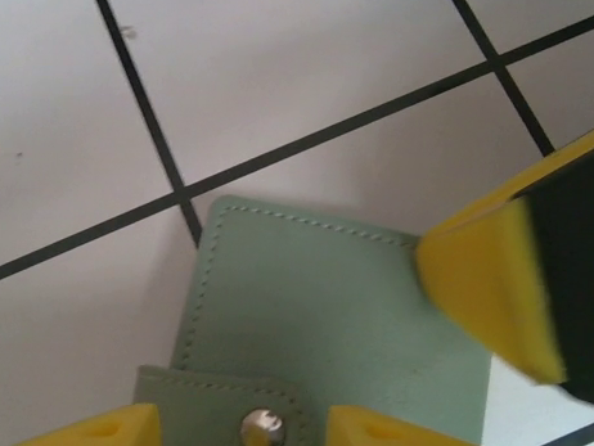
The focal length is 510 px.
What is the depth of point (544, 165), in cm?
10.8
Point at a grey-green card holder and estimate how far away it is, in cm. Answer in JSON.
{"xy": [341, 305], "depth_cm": 12.6}
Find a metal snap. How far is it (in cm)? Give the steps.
Location: (264, 431)
Edge pixels: (239, 433), (284, 433)
Size in pixels = 284 - 239 = 45 px
Actual size ~ 1.0 cm
Depth = focal length * actual size / size in pixels = 510 * 1.0 / 45 = 11.3 cm
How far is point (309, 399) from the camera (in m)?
0.120
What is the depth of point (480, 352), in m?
0.123
